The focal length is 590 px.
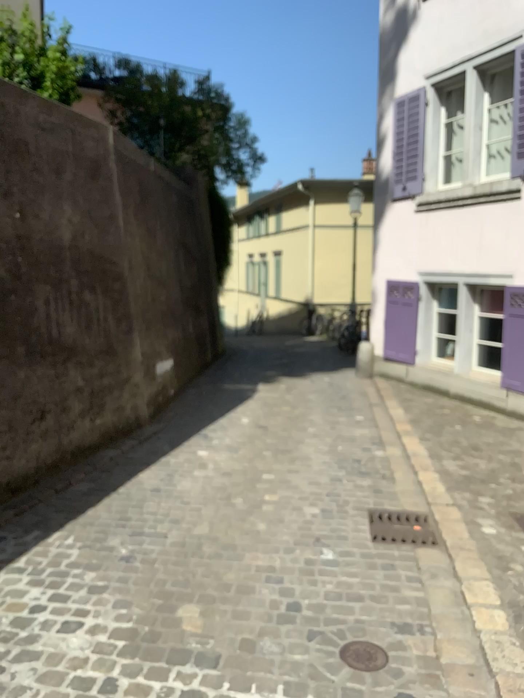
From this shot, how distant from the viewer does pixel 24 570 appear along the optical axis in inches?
112

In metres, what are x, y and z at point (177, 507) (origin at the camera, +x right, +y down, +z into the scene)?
(-0.53, 0.99, 3.67)

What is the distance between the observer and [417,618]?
249cm

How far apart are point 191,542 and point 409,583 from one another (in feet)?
3.74

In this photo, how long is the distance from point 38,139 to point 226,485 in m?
2.84

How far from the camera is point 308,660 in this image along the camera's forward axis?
7.25ft

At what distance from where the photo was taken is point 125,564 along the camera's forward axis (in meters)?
2.90

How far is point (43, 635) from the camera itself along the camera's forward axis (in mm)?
2324

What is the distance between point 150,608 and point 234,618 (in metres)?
0.37

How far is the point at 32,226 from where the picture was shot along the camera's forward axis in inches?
164

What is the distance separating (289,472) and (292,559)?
1459 millimetres

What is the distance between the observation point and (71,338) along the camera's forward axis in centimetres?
451

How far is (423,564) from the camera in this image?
2.98 metres

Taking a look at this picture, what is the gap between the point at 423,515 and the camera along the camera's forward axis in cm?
362

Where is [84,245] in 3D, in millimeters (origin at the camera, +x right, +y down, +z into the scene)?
(-1440, -820, 4781)

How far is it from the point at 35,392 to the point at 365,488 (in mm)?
2365

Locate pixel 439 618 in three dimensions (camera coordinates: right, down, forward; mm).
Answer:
(743, 1148, 2498)
